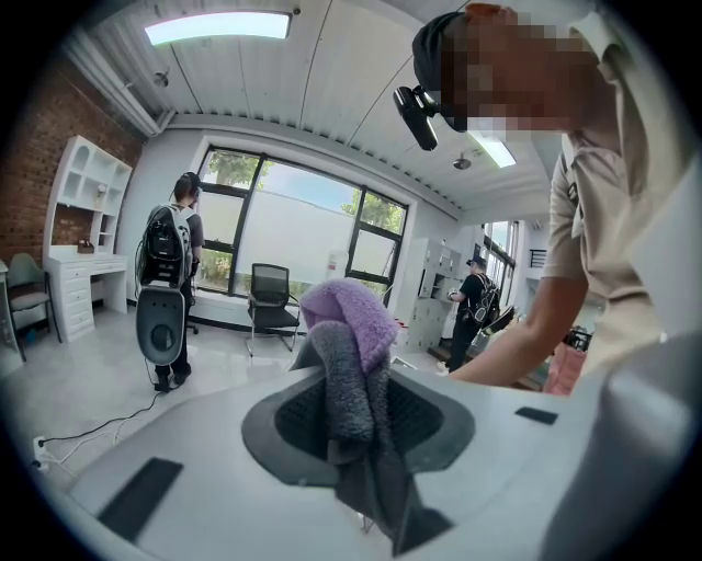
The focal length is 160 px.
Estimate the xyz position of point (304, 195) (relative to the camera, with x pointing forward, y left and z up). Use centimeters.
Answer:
(239.1, 75.6, 136.9)

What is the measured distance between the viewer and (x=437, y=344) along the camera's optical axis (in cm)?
273.7

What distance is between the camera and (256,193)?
2.125m

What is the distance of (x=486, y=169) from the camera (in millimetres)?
1661

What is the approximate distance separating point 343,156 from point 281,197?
1130 millimetres

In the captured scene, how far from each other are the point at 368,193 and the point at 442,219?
159.2 centimetres

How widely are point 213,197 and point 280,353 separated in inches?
97.04

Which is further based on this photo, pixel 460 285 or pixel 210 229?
pixel 460 285

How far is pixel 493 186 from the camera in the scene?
6.344ft

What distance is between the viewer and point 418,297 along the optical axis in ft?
8.073

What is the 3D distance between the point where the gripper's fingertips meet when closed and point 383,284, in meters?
3.030

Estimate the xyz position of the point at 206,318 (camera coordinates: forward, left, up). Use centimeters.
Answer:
(178.9, 197.3, -50.1)

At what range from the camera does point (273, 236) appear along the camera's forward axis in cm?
232.0

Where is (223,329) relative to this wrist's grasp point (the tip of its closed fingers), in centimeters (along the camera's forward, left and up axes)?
(177.1, 177.3, -60.3)

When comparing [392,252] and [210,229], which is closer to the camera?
[210,229]

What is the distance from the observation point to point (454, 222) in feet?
10.148

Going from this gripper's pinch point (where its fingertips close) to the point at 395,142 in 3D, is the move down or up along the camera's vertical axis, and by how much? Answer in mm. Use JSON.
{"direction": "up", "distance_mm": 1929}

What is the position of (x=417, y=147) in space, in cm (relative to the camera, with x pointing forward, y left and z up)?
(176.7, -87.6, 180.7)

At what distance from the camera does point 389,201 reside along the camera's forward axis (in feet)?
9.358

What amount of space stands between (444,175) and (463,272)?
2175 millimetres

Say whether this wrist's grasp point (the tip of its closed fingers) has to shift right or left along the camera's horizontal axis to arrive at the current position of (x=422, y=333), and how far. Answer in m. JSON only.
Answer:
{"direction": "right", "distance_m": 1.180}

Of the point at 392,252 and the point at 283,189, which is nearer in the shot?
the point at 283,189

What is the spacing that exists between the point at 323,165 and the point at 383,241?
1.643 m

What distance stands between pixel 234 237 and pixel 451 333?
4.080 m

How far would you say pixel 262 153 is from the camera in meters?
1.971
